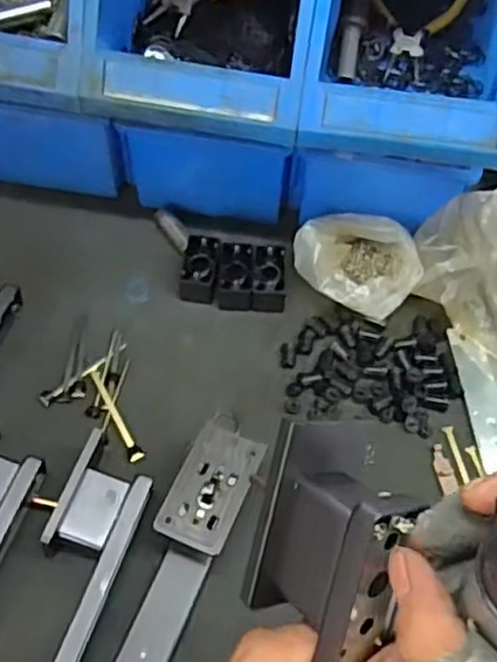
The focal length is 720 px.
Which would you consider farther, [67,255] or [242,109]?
[67,255]

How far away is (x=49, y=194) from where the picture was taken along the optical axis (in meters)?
0.710

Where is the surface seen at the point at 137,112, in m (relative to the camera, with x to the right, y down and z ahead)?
(-0.079, -0.155, 0.513)

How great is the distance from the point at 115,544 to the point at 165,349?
0.585ft

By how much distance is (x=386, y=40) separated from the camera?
0.582 metres

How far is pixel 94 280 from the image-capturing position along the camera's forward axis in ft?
2.147

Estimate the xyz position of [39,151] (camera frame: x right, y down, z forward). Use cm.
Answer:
(-19.0, -16.3, 66.0)

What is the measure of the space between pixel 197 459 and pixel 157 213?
26.0 cm

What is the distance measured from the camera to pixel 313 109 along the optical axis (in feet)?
1.603

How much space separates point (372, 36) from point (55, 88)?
25.6cm

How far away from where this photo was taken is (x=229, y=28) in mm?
574

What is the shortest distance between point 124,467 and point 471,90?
15.80 inches

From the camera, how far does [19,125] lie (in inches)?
25.11

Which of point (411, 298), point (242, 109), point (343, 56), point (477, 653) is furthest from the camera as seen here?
point (411, 298)

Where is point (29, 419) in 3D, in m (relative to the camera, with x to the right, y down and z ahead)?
(-0.171, 0.069, 0.573)

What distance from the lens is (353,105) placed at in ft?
1.600

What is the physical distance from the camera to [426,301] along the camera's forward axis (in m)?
0.624

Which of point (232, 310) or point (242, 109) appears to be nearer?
point (242, 109)

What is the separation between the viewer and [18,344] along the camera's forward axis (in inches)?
24.01

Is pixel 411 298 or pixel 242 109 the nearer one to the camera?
pixel 242 109

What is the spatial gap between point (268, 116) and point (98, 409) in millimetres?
262

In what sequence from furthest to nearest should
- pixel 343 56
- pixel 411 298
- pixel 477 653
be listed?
pixel 411 298 → pixel 343 56 → pixel 477 653

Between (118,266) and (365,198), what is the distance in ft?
0.759
